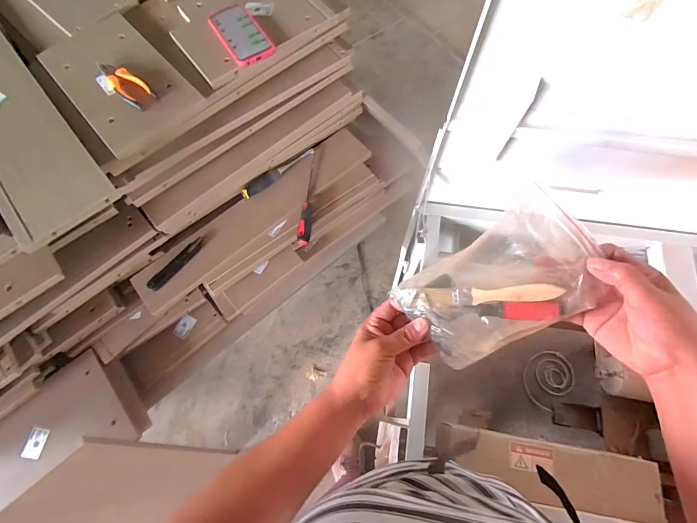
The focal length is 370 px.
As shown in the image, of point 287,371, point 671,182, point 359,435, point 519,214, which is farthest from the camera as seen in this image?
point 287,371

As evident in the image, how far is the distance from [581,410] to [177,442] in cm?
126.0

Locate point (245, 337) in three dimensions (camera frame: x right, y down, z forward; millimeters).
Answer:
(-399, 293, 1414)

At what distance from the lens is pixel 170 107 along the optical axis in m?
0.70

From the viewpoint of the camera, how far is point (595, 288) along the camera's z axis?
370 millimetres

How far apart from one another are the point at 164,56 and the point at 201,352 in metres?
0.70

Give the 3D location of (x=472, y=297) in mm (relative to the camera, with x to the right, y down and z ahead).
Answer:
(129, 37, 383)

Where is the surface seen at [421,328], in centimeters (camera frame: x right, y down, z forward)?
(7.9, 7.3, 39.7)

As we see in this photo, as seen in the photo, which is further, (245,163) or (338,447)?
(245,163)

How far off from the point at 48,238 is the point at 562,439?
152.0 cm

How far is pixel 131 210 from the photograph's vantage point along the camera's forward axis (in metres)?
0.78

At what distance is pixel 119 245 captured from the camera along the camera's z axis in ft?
2.60

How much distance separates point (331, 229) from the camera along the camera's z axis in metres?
0.97

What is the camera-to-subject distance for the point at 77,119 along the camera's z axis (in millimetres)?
672

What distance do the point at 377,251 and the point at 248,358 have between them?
2.133ft

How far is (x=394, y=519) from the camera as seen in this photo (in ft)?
0.83

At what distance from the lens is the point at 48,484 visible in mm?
691

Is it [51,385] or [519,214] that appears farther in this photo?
[51,385]

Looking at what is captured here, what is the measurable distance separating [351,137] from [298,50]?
0.25 metres

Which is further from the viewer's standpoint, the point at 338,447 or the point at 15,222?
the point at 15,222

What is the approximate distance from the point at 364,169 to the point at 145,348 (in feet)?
2.39

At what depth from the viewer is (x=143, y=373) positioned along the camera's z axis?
91.1 centimetres

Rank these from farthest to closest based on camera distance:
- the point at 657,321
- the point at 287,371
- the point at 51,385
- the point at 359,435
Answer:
1. the point at 287,371
2. the point at 359,435
3. the point at 51,385
4. the point at 657,321
